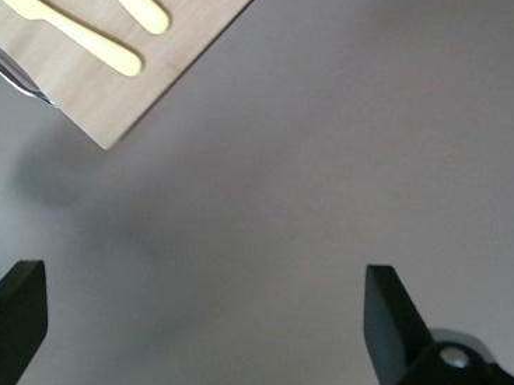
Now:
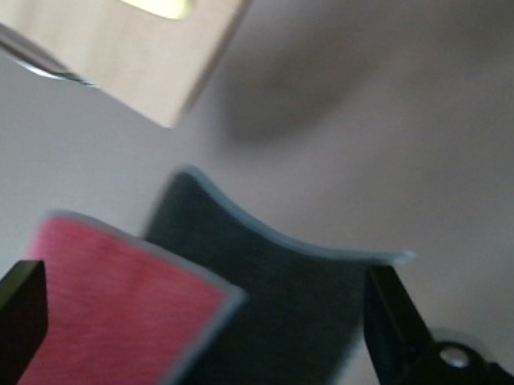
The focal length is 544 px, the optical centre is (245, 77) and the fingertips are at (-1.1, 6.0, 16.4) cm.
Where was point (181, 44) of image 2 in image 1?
[129, 93]
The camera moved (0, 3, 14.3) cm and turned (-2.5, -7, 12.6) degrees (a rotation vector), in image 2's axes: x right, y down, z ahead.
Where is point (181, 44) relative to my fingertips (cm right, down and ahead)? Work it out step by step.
In image 1: (129, 93)
Lens distortion: small
Without the rotation = (129, 93) rotated by (2.5, 7, -12.6) degrees = (200, 87)
Shift in y = 87 - 44 = 43 px
Pixels from centre = 87 - 77 = 10 px
Depth = (focal length × move down - pixels from centre × move ahead) / shift = (544 × 3 - 10 × 14.3) / 43 = (1632 - 143) / 43 = 1489 / 43 = 34.6 cm
Right of the camera = (x - centre x) × depth / focal length = (181 - 245) × 34.6 / 544 = -4.1 cm
Down from the camera = (y - centre y) × depth / focal length = (44 - 77) × 34.6 / 544 = -2.1 cm
Offset = (right, down, depth) - fingertips = (-4.1, -2.1, 34.6) - (-1.1, 6.0, 16.4) = (-3.0, -8.1, 18.2) cm
Is that point where the fingertips would close? no
